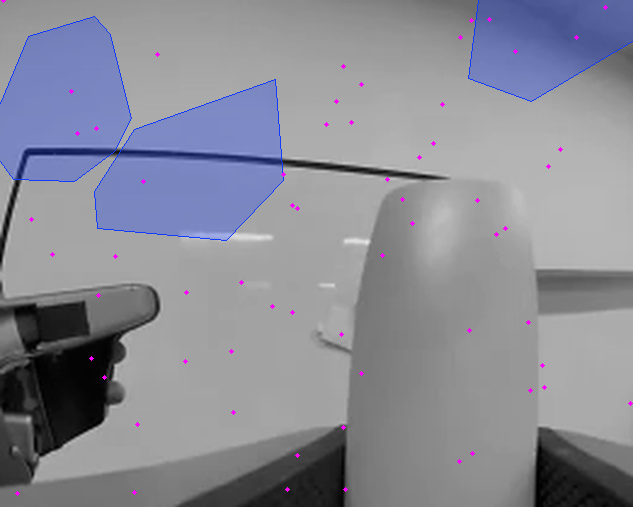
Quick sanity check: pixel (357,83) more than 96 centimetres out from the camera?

Yes.

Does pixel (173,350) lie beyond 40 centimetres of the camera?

Yes.

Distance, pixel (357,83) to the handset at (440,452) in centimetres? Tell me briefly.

Straight-line distance, pixel (357,83) to the handset at (440,452): 141.1 centimetres.

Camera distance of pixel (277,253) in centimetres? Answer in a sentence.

The z-distance from the camera to pixel (277,253) is 94.3 centimetres.

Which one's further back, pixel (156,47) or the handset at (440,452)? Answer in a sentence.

For pixel (156,47) versus the handset at (440,452), the deeper object is pixel (156,47).

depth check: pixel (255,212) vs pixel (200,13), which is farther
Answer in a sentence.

For pixel (255,212) versus pixel (200,13), the deeper object is pixel (200,13).

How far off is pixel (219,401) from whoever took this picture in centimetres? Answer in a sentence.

From where the picture was taken, pixel (219,401) is about 81.5 centimetres away.

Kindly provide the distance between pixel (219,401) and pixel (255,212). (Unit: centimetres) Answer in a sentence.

In the real scene, pixel (219,401) and pixel (255,212) are separated by 45.5 centimetres, point to point.

